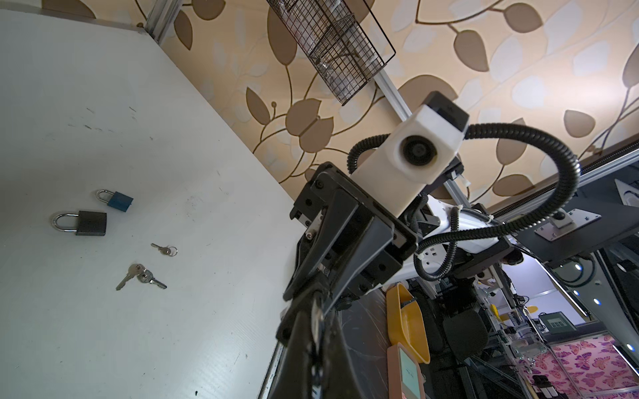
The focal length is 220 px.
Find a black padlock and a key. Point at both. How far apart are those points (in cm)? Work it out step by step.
Black padlock: pixel (92, 220), depth ~ 30.6 cm
Key: pixel (136, 269), depth ~ 32.5 cm
Gap in the image plane ~ 8.2 cm
Depth gap = 32.5 - 30.6 = 1.9 cm
Total distance = sqrt(gap in the image plane**2 + depth gap**2) = sqrt(8.2**2 + 1.9**2) = 8.4 cm
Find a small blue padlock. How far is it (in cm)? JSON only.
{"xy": [120, 201], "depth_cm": 34.5}
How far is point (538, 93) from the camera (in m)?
0.539
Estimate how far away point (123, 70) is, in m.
0.482
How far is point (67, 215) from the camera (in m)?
0.297
